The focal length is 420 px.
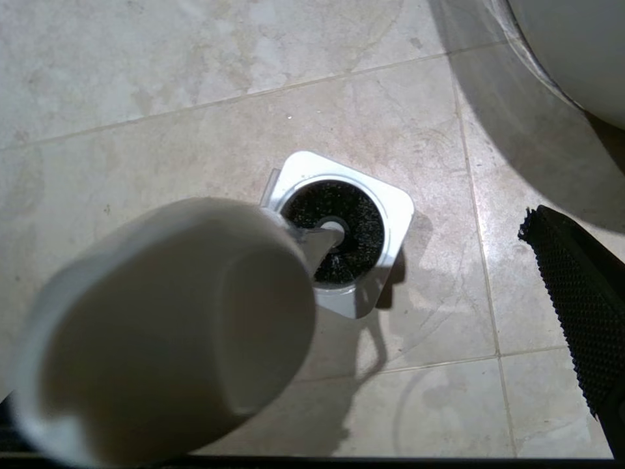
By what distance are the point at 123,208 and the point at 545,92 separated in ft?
1.480

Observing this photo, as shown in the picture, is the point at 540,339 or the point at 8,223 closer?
the point at 540,339

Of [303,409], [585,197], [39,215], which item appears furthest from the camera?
[39,215]

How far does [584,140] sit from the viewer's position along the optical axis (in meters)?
0.390

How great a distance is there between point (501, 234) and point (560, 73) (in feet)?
0.510

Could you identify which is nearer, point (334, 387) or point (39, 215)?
point (334, 387)

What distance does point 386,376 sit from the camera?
0.429 m

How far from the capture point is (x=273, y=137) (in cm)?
44.0

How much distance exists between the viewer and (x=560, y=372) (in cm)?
40.1

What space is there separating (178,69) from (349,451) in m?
0.443

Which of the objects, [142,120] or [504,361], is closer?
[504,361]

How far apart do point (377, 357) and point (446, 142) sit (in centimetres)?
22.9

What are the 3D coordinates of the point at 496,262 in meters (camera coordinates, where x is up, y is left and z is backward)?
(-0.028, -0.183, -0.408)

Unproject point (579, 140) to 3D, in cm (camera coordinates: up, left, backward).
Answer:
(9.1, -25.8, -39.1)

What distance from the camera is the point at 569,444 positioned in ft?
1.316

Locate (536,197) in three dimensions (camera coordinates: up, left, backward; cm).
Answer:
(3.7, -21.9, -39.9)

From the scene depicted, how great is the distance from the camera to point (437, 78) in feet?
1.348

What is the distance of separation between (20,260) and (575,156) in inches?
23.69

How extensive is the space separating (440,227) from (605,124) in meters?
0.184

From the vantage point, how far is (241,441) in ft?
1.503

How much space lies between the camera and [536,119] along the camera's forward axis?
0.397 meters

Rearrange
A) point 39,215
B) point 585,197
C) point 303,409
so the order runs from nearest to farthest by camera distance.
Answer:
1. point 585,197
2. point 303,409
3. point 39,215

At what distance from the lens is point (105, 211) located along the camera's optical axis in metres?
0.473
